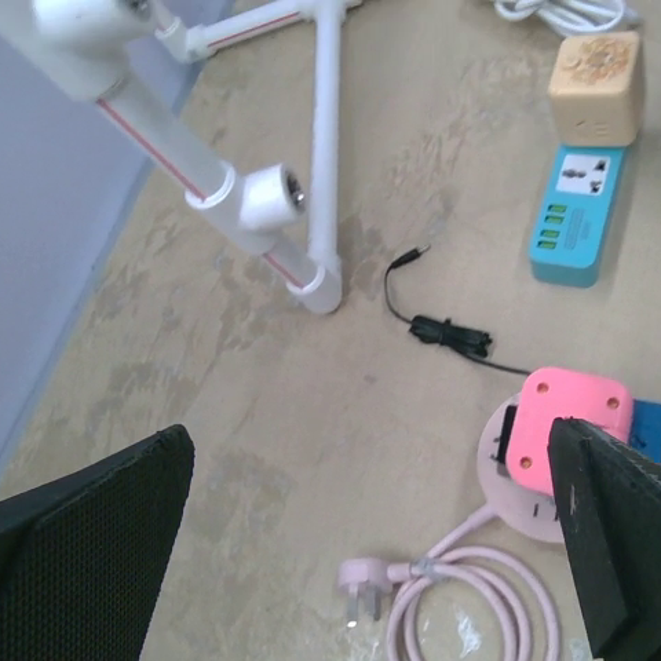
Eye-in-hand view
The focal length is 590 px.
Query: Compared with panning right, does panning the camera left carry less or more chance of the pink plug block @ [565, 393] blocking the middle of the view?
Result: Less.
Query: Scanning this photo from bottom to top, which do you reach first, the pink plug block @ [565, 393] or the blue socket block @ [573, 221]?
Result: The pink plug block.
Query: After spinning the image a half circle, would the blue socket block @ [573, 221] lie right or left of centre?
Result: Left.
